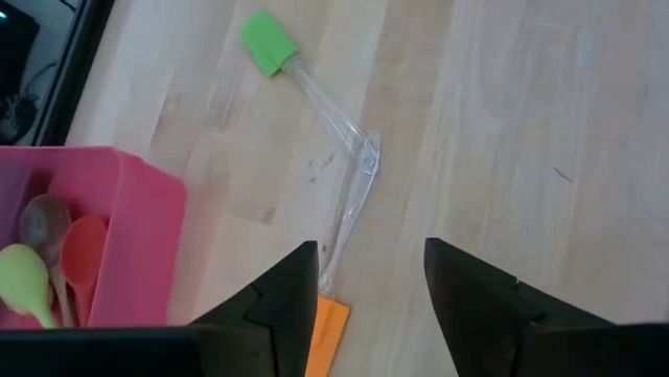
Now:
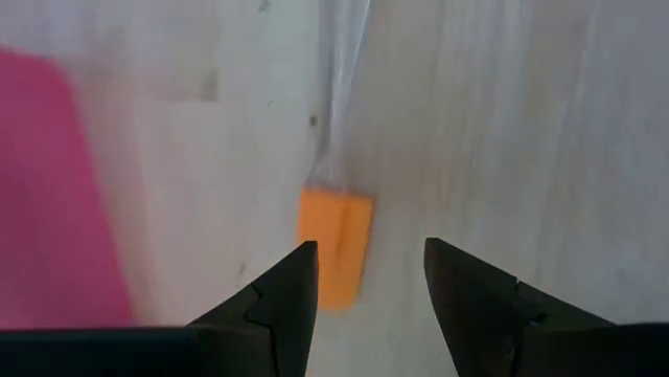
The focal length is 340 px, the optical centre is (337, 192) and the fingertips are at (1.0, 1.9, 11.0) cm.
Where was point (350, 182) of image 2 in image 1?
[337, 292]
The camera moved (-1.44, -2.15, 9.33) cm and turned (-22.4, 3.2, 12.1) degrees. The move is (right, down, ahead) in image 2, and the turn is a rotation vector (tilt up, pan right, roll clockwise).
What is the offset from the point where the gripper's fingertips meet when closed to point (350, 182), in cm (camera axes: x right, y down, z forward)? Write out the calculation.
In image 1: (337, 292)
Lens distortion: small
With the camera's turn undone = (337, 292) rotated by (22.4, -3.2, -12.1) degrees = (325, 157)
Shift in x = 325 − 350 = -25 px
Pixels from centre = 325 − 337 = -12 px
Depth = (focal length × move right − pixels from centre × move ahead) / shift = (340 × (-1.44) − (-12) × 9.33) / (-25) = (-489.6 − (-111.96)) / (-25) = -377.64 / (-25) = 15.1 cm
Right of the camera = (x − centre x) × depth / focal length = (350 − 337) × 15.1 / 340 = 0.6 cm
Down from the camera = (y − centre y) × depth / focal length = (182 − 192) × 15.1 / 340 = -0.4 cm
Offset = (right, down, depth) − fingertips = (0.6, -0.4, 15.1) − (1.0, 1.9, 11.0) = (-0.4, -2.3, 4.1) cm
Is that point where the fingertips would close? no
